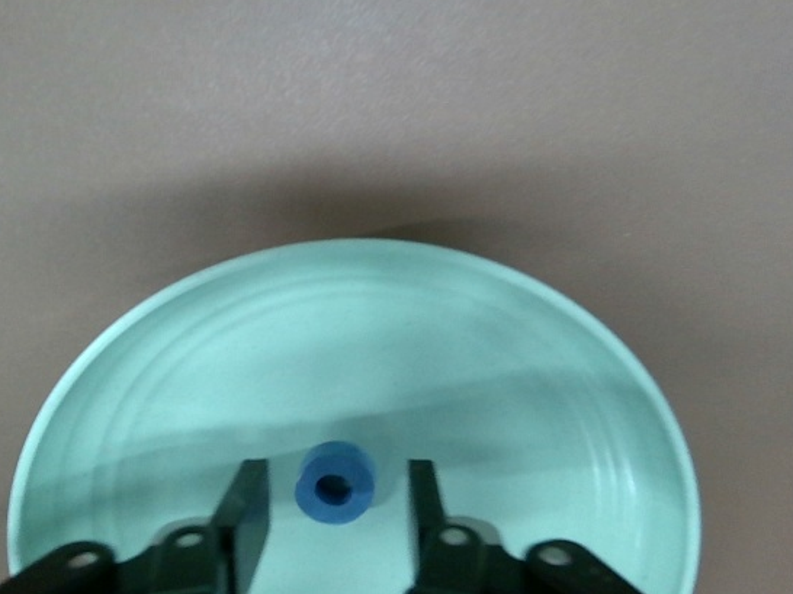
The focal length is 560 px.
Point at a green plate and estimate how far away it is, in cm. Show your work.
Location: (407, 350)
Endpoints: (32, 429), (678, 429)
Span in the image = 678 - 32 = 646 px
Real span: about 17.2 cm
Distance from the camera = focal length * real span / span in the image = 560 * 17.2 / 646 = 14.9 cm
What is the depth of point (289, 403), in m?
0.169
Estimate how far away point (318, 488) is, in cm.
17.1
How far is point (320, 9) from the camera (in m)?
0.150
